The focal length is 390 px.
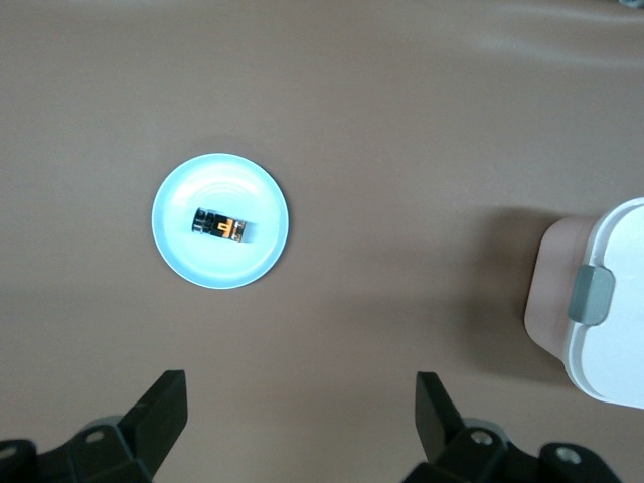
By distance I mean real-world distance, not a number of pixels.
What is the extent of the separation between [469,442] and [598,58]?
0.656m

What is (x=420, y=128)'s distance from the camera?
553 millimetres

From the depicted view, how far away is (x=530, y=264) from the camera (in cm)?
57.6

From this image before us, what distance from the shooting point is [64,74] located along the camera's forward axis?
526 mm

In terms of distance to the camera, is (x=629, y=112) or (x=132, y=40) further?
(x=629, y=112)

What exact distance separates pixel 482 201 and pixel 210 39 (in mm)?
444

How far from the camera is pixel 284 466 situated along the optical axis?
23.09 inches

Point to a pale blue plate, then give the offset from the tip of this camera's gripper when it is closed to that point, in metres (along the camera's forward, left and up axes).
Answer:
(181, 257), offset (0.384, 0.192, 0.046)

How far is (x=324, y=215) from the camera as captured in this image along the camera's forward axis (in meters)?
0.557

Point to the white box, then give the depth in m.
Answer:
[616, 302], 0.426 m

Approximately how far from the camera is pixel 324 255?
22.13 inches

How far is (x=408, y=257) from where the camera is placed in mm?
567

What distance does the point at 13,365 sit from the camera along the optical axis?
0.557 metres

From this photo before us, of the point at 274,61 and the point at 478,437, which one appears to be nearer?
the point at 478,437

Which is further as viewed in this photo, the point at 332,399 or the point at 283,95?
the point at 332,399

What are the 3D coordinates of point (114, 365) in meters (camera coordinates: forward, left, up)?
(0.563, 0.307, -0.175)

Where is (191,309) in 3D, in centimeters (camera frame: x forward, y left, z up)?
(56.1, 19.2, -9.2)

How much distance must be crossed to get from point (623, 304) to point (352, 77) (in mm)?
433

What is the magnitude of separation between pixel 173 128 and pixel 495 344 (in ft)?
1.848

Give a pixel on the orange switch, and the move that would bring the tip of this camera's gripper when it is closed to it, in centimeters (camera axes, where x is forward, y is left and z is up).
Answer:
(222, 225), offset (35.5, 12.6, 8.9)
